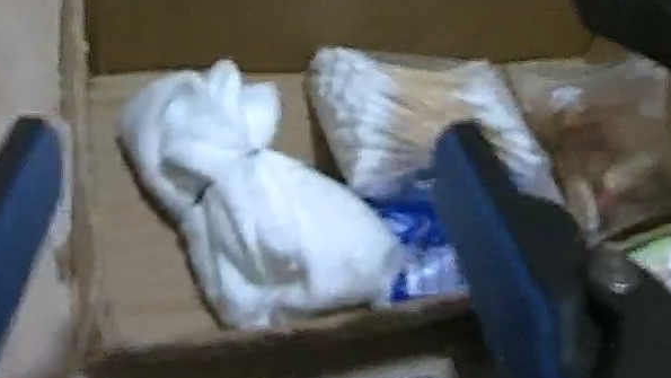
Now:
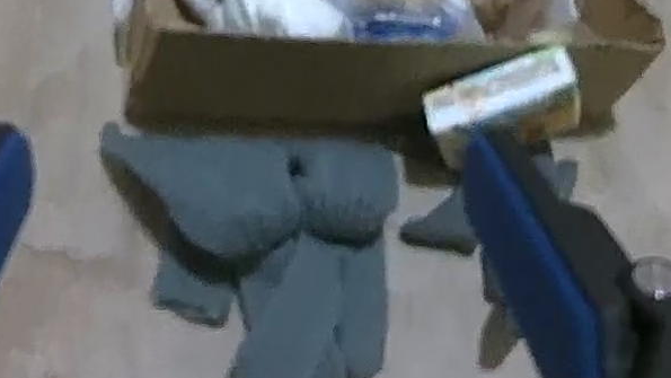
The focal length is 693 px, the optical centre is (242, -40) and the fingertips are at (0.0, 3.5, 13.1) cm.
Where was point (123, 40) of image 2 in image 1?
[64, 262]
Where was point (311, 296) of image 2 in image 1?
out of view
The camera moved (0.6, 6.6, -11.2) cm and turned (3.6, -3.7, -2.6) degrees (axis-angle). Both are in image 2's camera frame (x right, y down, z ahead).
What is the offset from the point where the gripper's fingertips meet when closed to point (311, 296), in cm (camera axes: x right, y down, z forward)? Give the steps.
Match in image 1: out of view, so can't triangulate
Depth by eye: about 22.4 cm
Right of the camera: about 2.5 cm
Down from the camera: about 11.9 cm
From the fingertips = (right, down, depth) - fingertips = (2.5, 11.9, 22.4) - (0.0, 3.5, 13.1) = (2.5, 8.4, 9.3) cm
Between the fingers? no
